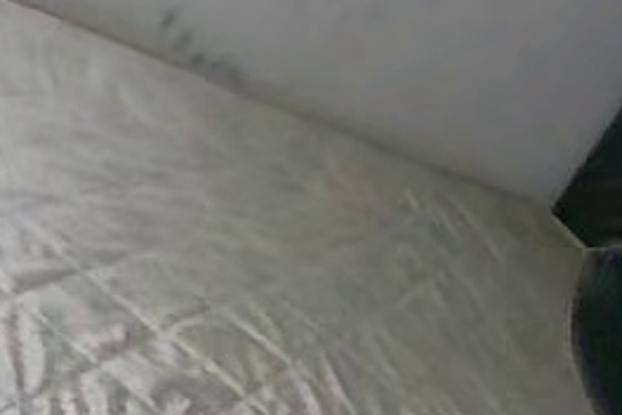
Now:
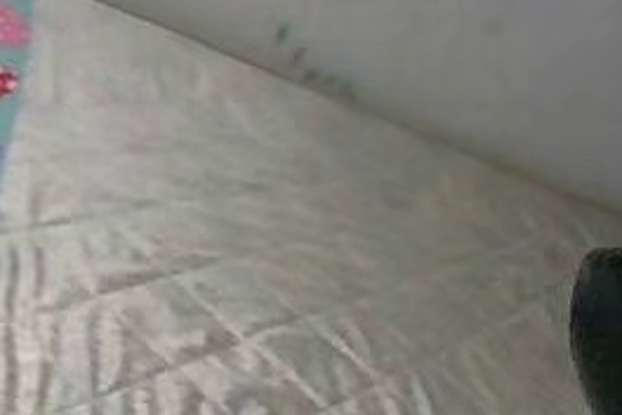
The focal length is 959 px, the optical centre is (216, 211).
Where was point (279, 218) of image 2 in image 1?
[181, 207]
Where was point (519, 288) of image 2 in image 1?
[409, 266]
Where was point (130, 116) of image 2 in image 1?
[27, 109]
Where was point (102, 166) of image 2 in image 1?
[4, 161]
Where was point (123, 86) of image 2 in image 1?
[17, 77]
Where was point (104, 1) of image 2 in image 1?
out of view
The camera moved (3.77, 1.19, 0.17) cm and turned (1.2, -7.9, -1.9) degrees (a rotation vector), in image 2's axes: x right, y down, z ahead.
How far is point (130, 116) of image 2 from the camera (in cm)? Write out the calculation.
Same point in image 1: (27, 109)
Lens distortion: small
Corrected for the turn = (27, 109) rotated by (-1.2, 7.9, 1.9) degrees = (165, 127)
Shift in x = 165 − 130 = 35 px
Pixels from centre = 165 − 216 = -51 px
Depth = (focal length × move right − pixels from centre × move ahead) / shift = (959 × 3.77 − (-51) × 0.17) / 35 = (3615.43 − (-8.67)) / 35 = 3624.1 / 35 = 103.5 cm
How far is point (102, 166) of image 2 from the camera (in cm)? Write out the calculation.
Same point in image 1: (4, 161)
Lens distortion: small
Corrected for the turn = (4, 161) rotated by (-1.2, 7.9, 1.9) degrees = (141, 177)
Shift in x = 141 − 102 = 39 px
Pixels from centre = 141 − 216 = -75 px
Depth = (focal length × move right − pixels from centre × move ahead) / shift = (959 × 3.77 − (-75) × 0.17) / 39 = (3615.43 − (-12.75)) / 39 = 3628.18 / 39 = 93.0 cm
